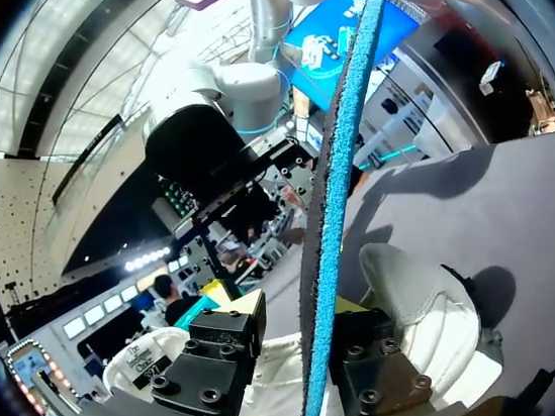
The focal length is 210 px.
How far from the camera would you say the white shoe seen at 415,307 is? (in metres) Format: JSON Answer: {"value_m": 0.07}
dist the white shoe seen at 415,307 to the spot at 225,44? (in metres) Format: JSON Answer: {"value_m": 6.55}
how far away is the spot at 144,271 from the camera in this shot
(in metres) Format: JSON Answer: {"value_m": 5.17}
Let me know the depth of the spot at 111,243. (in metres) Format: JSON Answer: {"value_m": 4.80}
